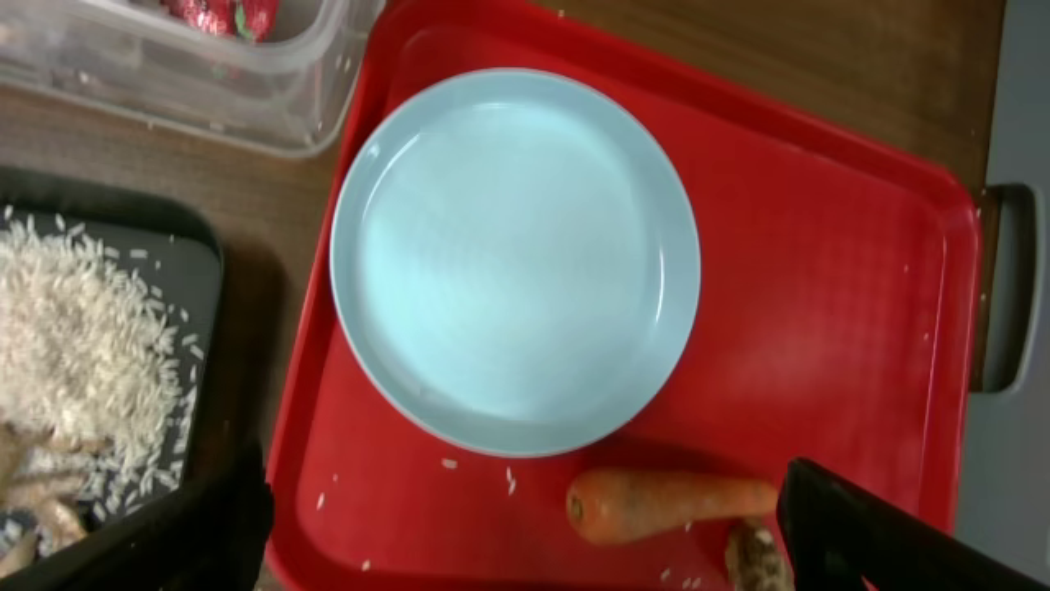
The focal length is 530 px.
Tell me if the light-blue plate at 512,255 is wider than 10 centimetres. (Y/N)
Y
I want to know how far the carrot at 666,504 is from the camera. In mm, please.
259 millimetres
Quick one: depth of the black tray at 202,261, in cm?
23.2 centimetres
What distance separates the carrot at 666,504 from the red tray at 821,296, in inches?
6.7 inches
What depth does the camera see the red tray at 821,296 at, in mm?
332 millimetres
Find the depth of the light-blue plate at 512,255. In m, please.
0.273 metres
